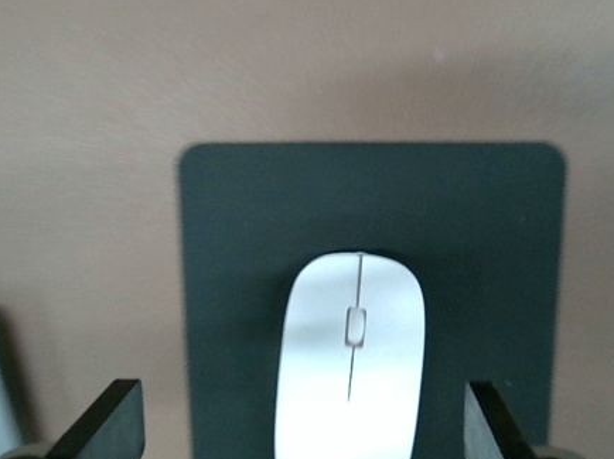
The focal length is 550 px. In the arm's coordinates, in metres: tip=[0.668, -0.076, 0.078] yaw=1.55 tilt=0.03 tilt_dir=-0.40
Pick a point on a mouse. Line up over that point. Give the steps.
Mouse: pixel (354, 321)
Going straight down, the gripper lands at: (313, 344)
Gap right in the image ≈ 0.017 m
Gap up in the image ≈ 0.009 m
Image right, in the arm's axes = (cos(yaw), sin(yaw)) = (cos(1.55), sin(1.55)) = (0.021, 1.000)
Image up, in the arm's axes = (-sin(yaw), cos(yaw)) = (-1.000, 0.021)
Move = gap right * image right + gap up * image up = 0.017 * (0.021, 1.000) + 0.009 * (-1.000, 0.021) = (-0.009, 0.017) m
Target = tip + move = (0.668, -0.076) + (-0.009, 0.017) = (0.659, -0.059) m
Length of the move = sqrt((-0.009)^2 + 0.017^2) = 0.019 m
Lined up to begin with (within 0.02 m)? 0.019 < 0.02, so yes
